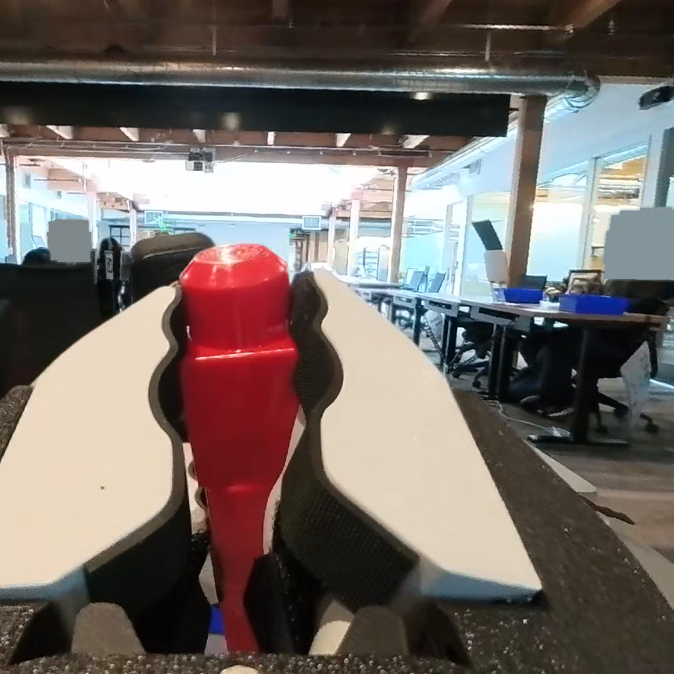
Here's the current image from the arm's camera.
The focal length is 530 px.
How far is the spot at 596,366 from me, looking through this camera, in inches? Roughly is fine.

roughly 142 inches

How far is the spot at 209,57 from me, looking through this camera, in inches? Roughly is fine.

roughly 182 inches

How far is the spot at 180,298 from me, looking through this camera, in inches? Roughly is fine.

roughly 5 inches

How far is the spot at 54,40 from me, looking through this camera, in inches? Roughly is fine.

roughly 172 inches

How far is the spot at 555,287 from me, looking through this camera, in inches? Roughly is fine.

roughly 169 inches

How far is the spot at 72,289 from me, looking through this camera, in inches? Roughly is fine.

roughly 57 inches

